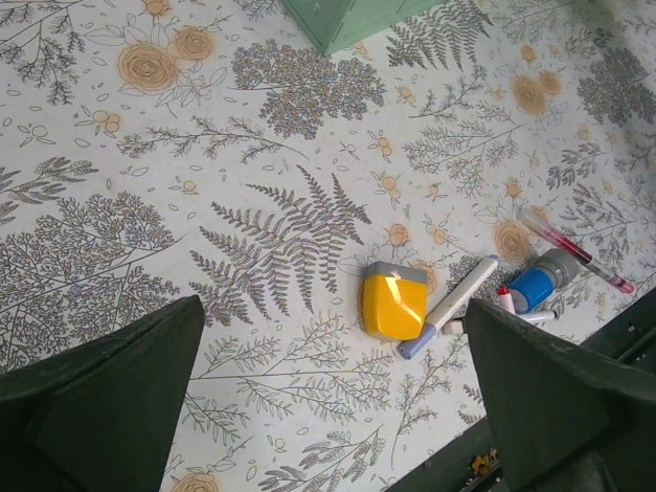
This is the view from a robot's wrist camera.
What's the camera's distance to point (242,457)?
Approximately 0.272 metres.
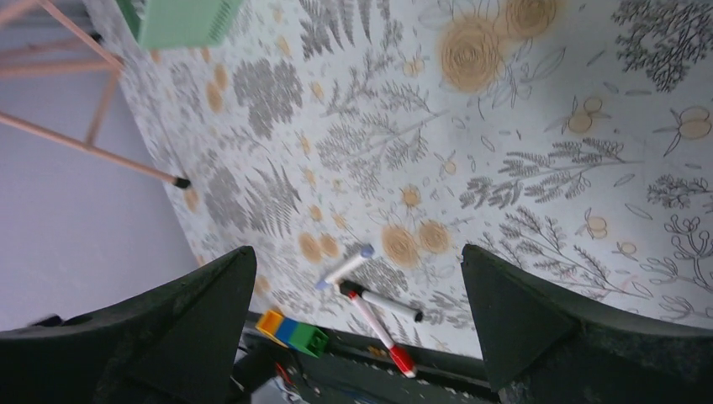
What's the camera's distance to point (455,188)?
Approximately 0.269 metres.
